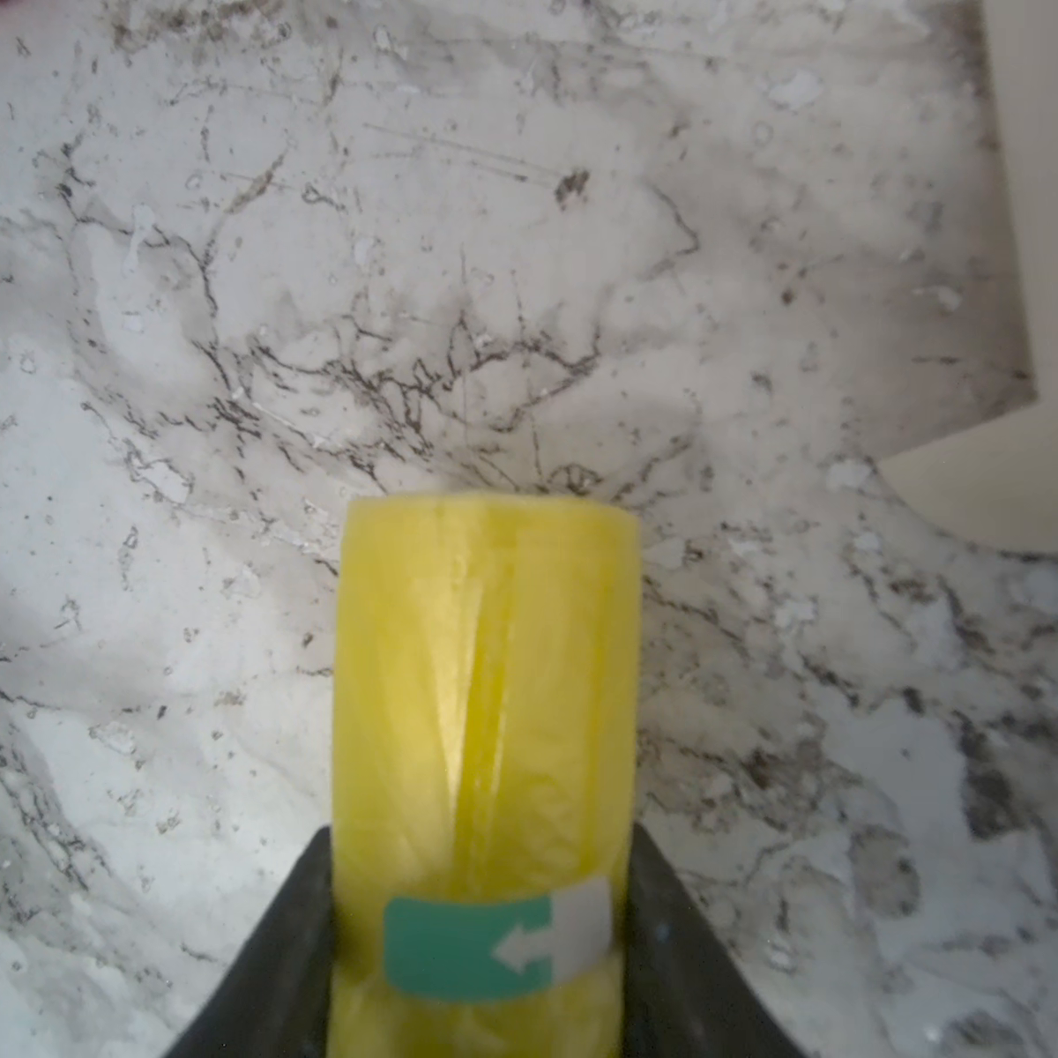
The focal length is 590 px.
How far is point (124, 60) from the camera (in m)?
0.15
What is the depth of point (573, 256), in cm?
12.0
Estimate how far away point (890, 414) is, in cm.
10.5
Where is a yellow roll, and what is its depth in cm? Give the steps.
Position in the image: (491, 589)
Endpoints: (333, 775), (632, 779)
Span in the image = √((632 − 333)² + (779 − 775)²) = 299 px
Actual span ≈ 4.0 cm
Distance = focal length × actual span ÷ span in the image = 590 × 4.0 ÷ 299 = 7.9 cm
